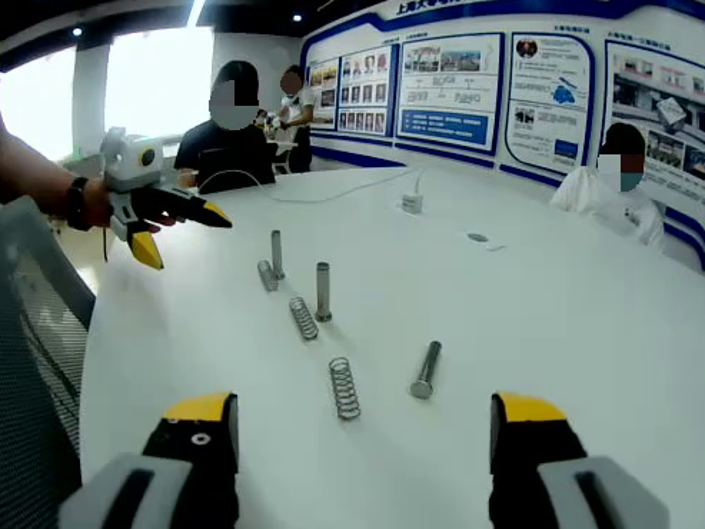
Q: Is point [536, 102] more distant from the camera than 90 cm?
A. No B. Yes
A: B. Yes
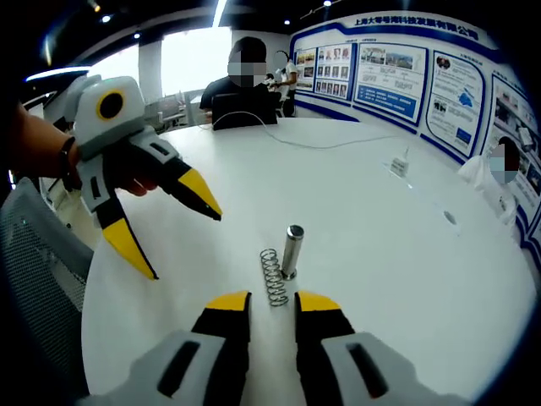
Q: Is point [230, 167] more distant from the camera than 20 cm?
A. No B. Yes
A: B. Yes
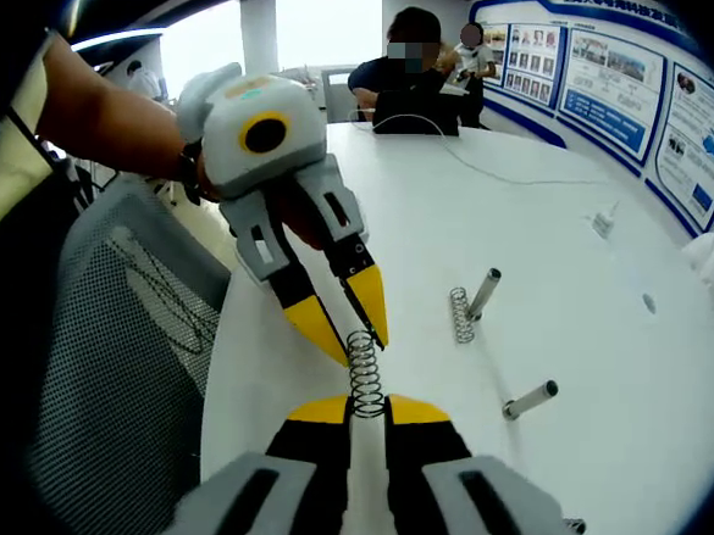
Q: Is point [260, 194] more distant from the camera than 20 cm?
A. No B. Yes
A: A. No
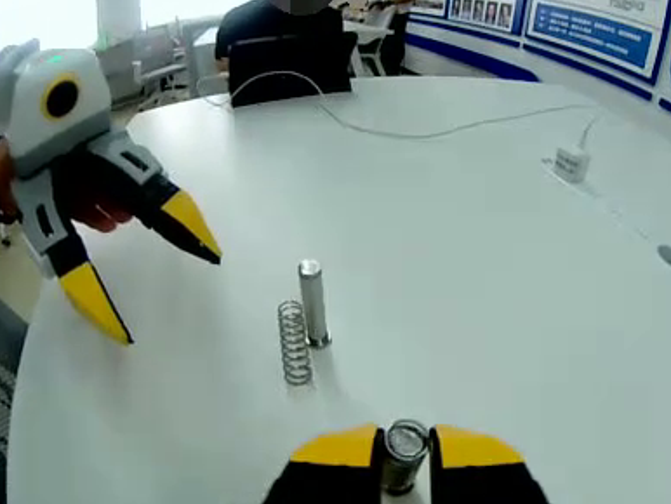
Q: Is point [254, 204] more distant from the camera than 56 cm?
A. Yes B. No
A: B. No
